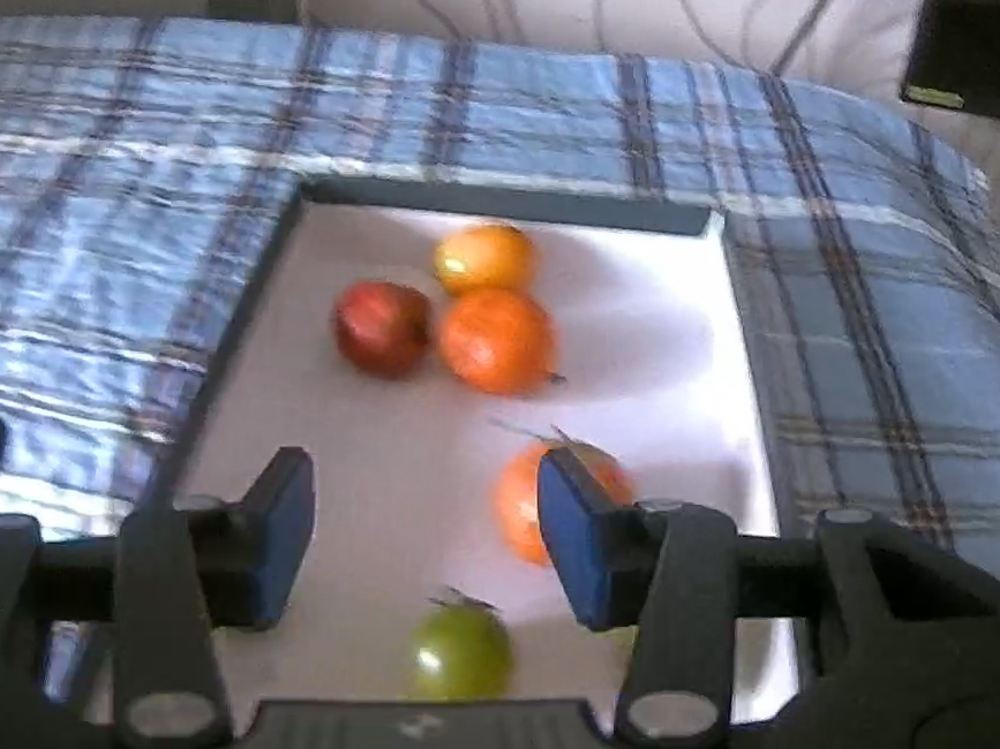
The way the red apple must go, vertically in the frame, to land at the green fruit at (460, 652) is down.
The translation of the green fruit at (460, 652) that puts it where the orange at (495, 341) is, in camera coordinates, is 1.4 centimeters right, 6.8 centimeters up and 8.9 centimeters forward.
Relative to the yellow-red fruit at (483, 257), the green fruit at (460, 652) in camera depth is closer.
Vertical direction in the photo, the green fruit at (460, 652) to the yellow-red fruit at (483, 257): up.
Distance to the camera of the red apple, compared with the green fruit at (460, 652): farther.
